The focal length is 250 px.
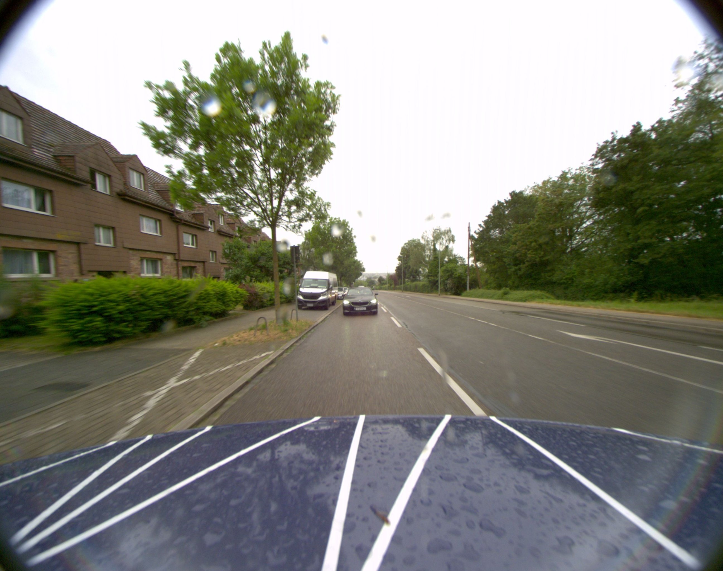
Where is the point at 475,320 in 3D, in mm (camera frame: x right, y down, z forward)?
(4953, 1421, 11199)

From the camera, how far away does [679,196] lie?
56.0 ft

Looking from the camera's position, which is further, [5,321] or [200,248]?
[200,248]

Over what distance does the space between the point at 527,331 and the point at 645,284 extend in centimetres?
1932

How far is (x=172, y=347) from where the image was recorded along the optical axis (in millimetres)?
6721

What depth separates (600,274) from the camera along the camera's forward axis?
2226 centimetres

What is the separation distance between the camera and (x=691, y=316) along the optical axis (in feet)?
34.0

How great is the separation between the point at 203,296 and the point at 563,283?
93.5ft

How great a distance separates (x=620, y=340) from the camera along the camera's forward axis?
7.40 meters

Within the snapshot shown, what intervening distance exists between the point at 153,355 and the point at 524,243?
31.1 meters

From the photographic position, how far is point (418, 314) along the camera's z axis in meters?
13.6

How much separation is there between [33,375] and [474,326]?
1125 centimetres

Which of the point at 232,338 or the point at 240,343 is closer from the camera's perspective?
the point at 240,343

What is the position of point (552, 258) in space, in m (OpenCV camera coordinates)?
(18.36, -2.91, 24.54)

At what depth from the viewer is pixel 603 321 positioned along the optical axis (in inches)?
442

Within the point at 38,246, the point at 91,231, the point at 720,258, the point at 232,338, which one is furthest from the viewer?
the point at 720,258

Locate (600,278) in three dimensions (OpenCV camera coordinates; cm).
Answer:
(2163, -90, 2310)

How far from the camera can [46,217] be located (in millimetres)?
10992

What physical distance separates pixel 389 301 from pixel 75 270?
20882 mm

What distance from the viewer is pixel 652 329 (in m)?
9.17

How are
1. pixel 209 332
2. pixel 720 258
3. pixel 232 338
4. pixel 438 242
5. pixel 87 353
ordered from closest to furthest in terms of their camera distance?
pixel 87 353
pixel 232 338
pixel 209 332
pixel 720 258
pixel 438 242

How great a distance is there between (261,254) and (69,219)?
10.0 m

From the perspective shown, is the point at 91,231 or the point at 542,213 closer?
the point at 91,231
